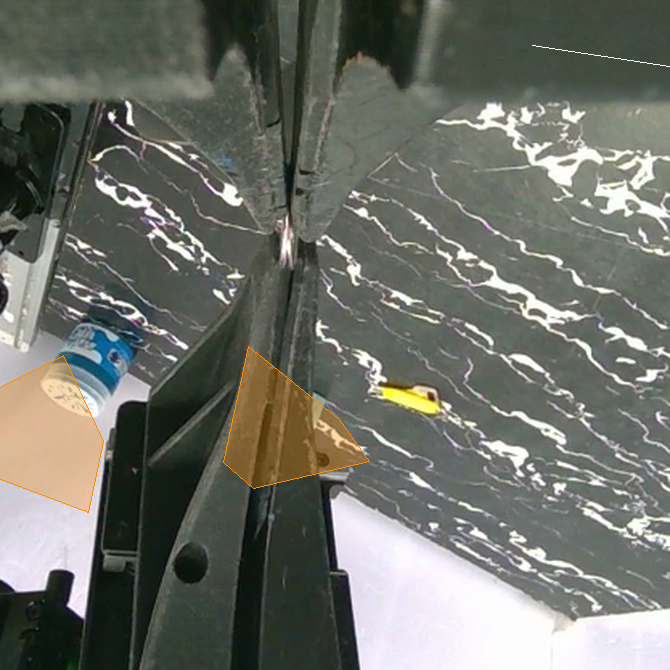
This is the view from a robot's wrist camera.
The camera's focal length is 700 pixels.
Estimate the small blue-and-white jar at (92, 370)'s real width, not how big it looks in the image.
About 65mm across.

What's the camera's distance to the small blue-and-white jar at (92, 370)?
Roughly 654mm from the viewpoint.

